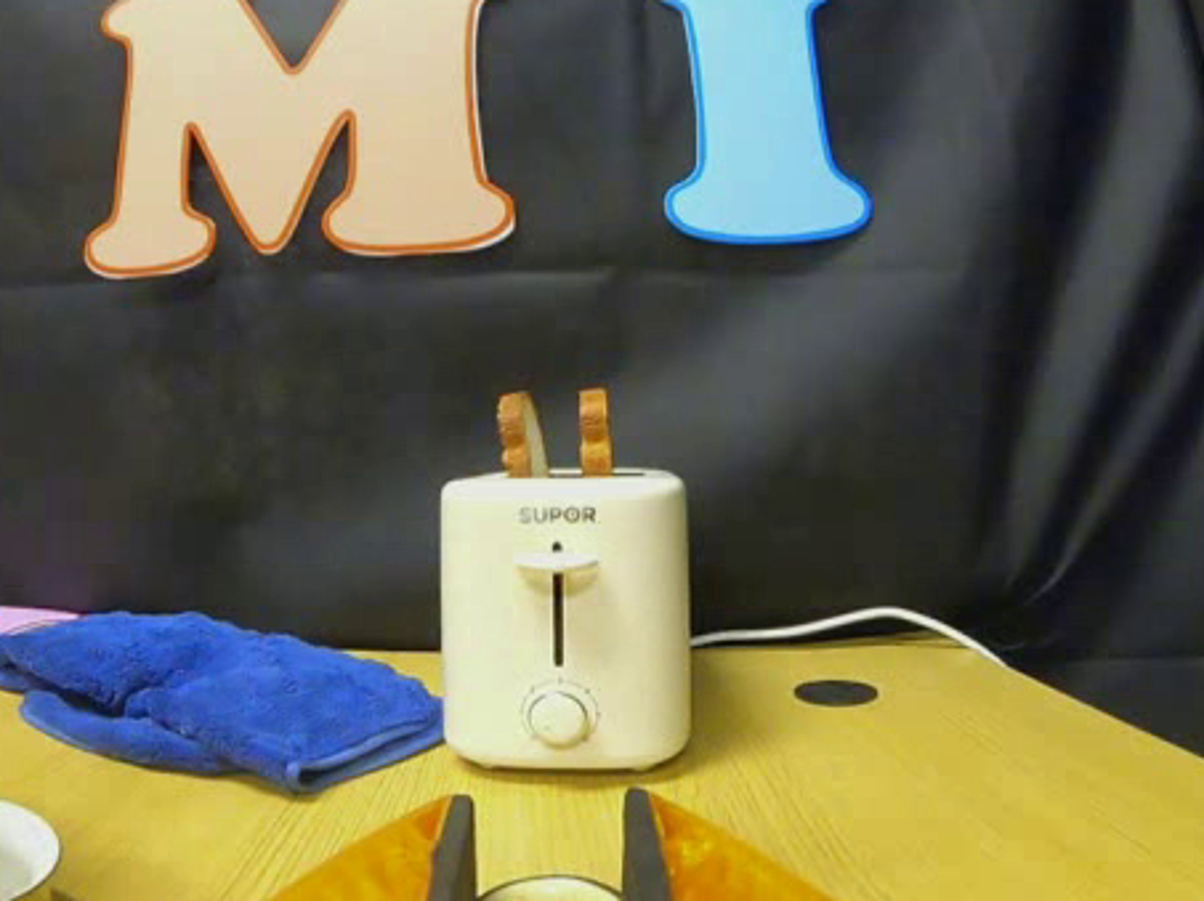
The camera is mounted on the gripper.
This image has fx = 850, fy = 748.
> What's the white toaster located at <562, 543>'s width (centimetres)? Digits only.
13.1
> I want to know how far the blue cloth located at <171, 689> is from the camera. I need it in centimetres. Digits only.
47.5
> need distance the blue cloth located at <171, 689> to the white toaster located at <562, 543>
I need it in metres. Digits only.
0.276
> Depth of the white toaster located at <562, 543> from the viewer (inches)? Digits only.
16.6
